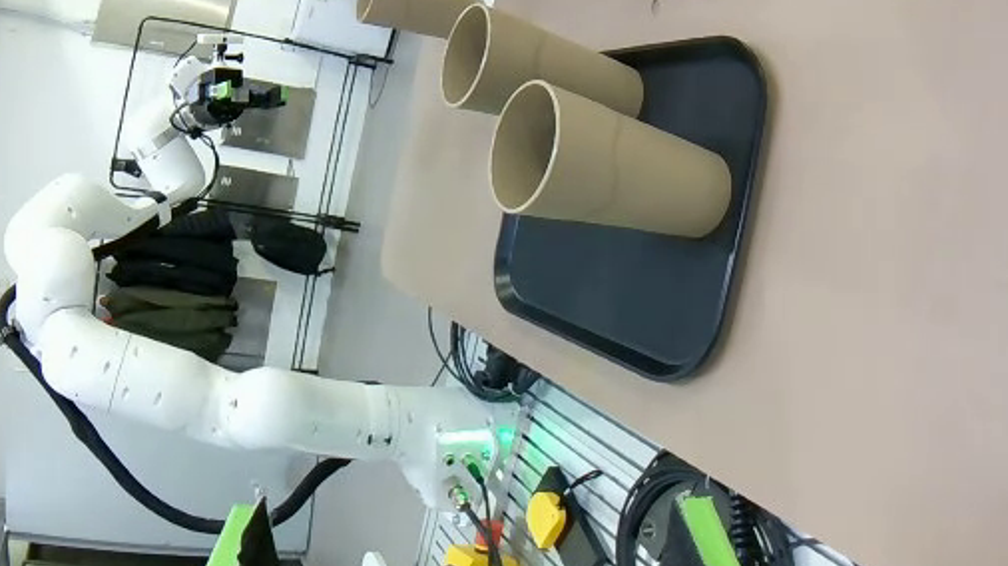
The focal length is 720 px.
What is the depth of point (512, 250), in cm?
76.8
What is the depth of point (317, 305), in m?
4.390
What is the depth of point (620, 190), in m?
0.442
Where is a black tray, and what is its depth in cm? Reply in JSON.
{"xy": [640, 297], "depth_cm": 57.0}
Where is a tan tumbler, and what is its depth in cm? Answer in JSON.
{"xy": [578, 162], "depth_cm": 41.7}
